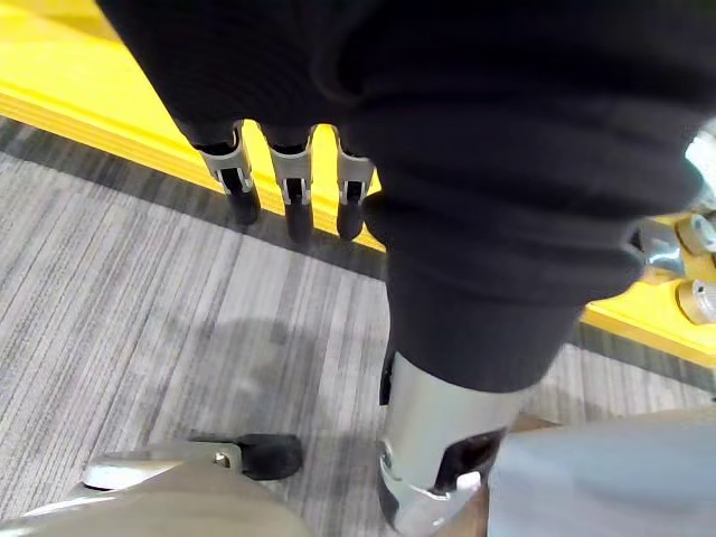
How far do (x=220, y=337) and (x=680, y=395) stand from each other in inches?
45.67

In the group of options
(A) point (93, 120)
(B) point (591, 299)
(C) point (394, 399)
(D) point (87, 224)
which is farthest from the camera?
(D) point (87, 224)

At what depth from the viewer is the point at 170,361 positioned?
522 mm

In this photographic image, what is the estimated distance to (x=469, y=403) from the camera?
0.089 meters

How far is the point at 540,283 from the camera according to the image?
0.061 meters

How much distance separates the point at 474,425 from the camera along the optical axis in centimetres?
9.7

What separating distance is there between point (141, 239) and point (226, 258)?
140 millimetres

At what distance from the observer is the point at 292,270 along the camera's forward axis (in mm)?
646

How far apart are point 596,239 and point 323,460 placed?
58.6 centimetres

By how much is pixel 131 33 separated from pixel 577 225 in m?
0.085

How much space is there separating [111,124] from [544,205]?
21.42 inches

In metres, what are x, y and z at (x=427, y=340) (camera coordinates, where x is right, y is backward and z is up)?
(0.015, -0.079, -0.014)

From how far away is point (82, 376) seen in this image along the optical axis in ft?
1.571

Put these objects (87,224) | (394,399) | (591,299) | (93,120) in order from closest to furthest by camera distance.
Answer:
(591,299) → (394,399) → (93,120) → (87,224)

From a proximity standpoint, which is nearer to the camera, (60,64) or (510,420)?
(510,420)

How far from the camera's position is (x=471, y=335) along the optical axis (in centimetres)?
7.4

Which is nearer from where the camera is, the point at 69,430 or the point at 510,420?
the point at 510,420

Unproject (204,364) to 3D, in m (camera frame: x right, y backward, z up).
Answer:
(-0.260, -0.537, -0.133)

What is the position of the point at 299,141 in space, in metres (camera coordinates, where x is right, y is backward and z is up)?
(-0.020, -0.099, 0.042)

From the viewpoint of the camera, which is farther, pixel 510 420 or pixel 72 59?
pixel 72 59

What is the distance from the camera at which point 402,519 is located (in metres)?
0.134

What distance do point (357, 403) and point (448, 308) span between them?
0.571 meters

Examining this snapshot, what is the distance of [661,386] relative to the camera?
2.855 ft
